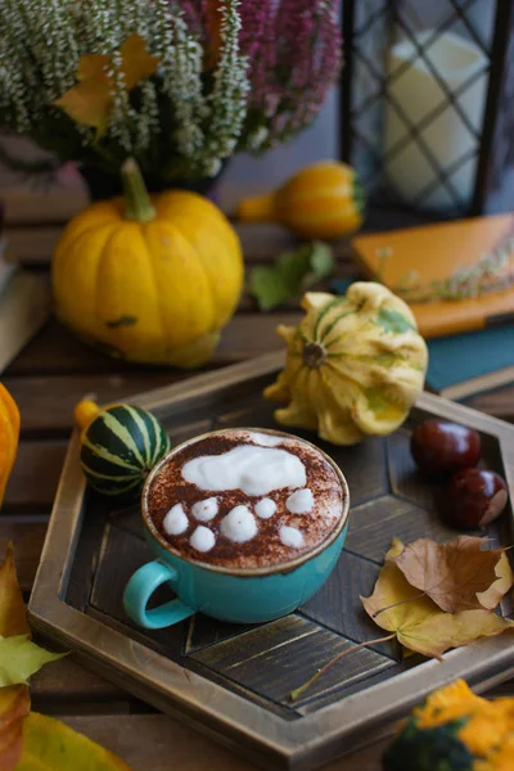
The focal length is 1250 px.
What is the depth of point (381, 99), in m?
1.04
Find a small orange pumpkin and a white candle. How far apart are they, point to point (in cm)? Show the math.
Small orange pumpkin: pixel (311, 202), depth ≈ 103.6 cm
White candle: pixel (441, 127), depth ≈ 102.3 cm
Difference in the image plane ≈ 12.1 cm
Depth difference = 103.6 - 102.3 = 1.3 cm
Total distance = √(difference in the image plane² + depth difference²) = √(12.1² + 1.3²) = 12.2 cm
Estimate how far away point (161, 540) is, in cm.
67.5
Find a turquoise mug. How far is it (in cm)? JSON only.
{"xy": [229, 582], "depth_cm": 66.4}
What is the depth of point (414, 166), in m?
1.06
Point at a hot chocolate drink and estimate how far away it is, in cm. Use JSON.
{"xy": [244, 499], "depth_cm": 69.0}
